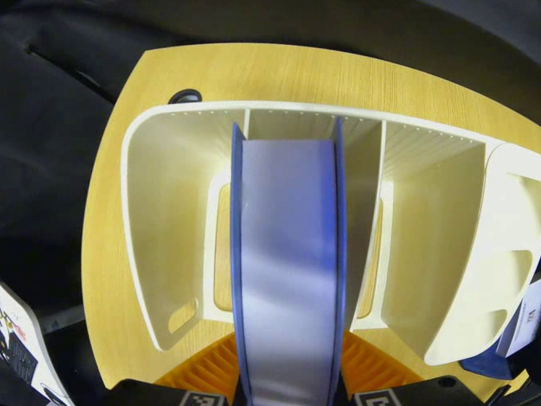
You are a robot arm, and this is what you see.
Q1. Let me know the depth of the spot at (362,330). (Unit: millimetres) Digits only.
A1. 297

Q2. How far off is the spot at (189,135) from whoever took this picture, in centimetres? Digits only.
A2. 20

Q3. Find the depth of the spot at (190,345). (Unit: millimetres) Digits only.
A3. 309

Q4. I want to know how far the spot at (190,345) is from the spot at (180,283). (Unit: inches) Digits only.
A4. 6

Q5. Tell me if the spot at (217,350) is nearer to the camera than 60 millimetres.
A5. Nope

